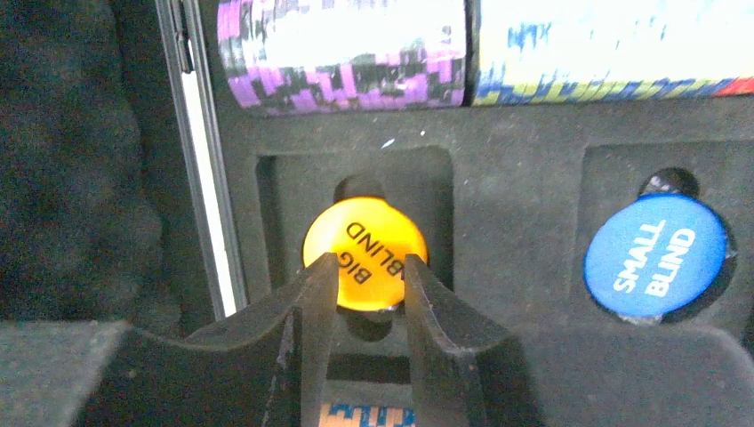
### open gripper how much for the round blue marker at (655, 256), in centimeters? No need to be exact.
5 cm.

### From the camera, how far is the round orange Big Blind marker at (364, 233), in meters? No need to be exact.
0.15 m.

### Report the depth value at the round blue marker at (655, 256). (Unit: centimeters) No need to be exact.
14 cm.

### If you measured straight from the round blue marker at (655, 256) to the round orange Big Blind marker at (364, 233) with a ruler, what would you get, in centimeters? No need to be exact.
11 cm.

